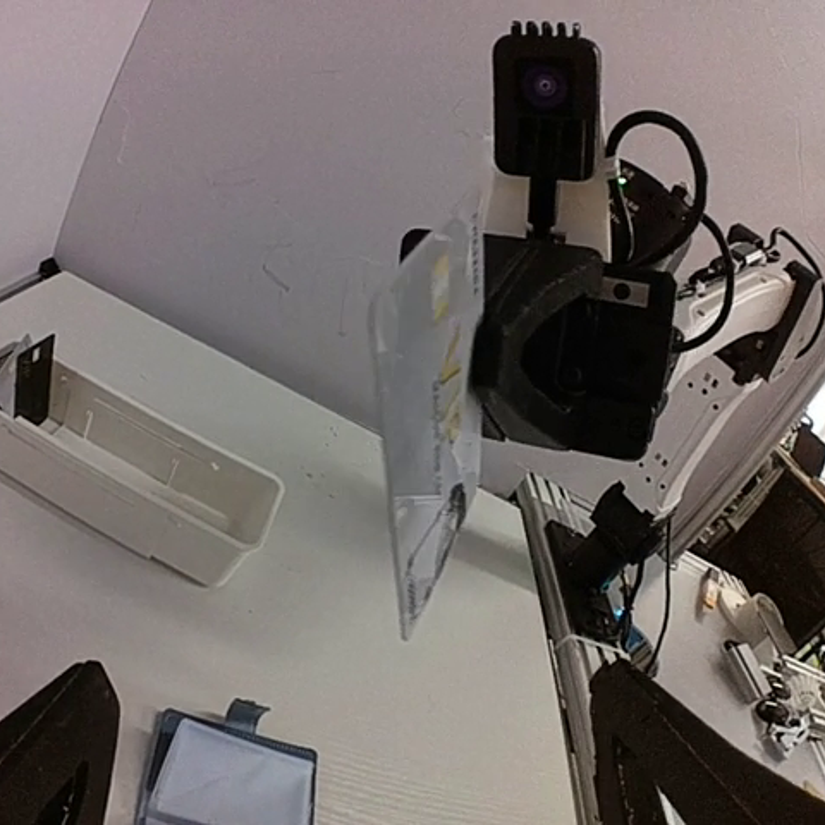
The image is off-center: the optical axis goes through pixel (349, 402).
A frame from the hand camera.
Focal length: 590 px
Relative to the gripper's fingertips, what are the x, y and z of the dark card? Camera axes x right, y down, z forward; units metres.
(-0.260, -0.075, 0.344)
